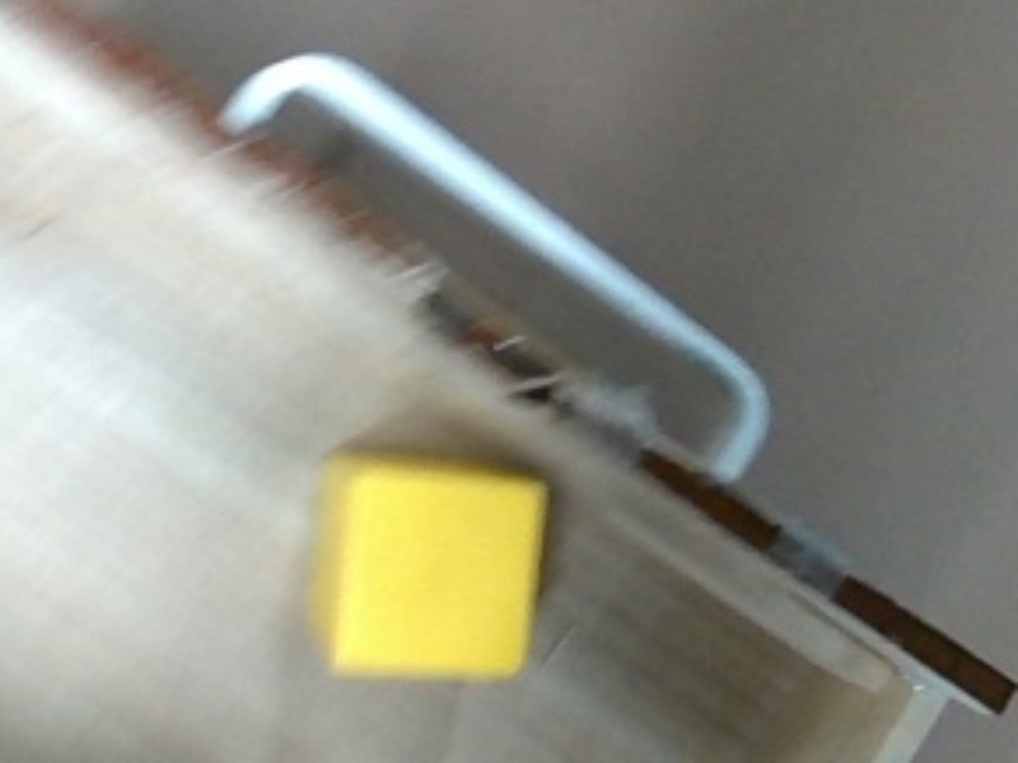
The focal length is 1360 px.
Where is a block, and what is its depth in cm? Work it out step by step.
Pixel: (425, 572)
Edge pixels: (416, 678), (438, 458)
Size in the image = √((438 - 416)² + (678 - 458)²) = 221 px
True size ≈ 5.8 cm
Depth = focal length × true size / size in the image = 1360 × 5.8 / 221 = 35.7 cm
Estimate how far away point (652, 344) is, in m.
0.509
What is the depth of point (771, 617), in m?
0.362
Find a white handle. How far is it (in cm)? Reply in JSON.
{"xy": [341, 89], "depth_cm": 42.2}
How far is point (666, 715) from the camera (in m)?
0.395
